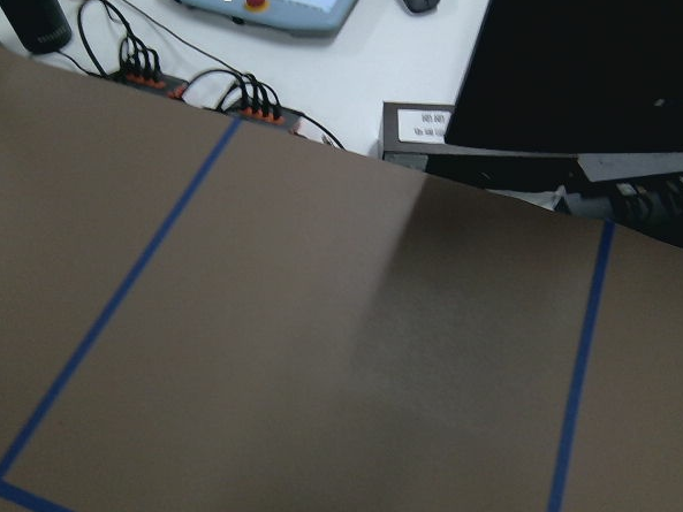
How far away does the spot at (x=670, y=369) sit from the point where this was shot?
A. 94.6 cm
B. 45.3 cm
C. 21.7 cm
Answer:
B. 45.3 cm
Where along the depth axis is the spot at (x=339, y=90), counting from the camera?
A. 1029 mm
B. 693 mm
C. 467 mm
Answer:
B. 693 mm
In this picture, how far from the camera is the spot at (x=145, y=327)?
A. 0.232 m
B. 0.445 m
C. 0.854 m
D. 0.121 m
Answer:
B. 0.445 m
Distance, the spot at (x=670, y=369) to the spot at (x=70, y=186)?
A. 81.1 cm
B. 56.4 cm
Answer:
B. 56.4 cm
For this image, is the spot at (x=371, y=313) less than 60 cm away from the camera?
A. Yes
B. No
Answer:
A. Yes
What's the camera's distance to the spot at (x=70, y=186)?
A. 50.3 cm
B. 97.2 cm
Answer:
A. 50.3 cm
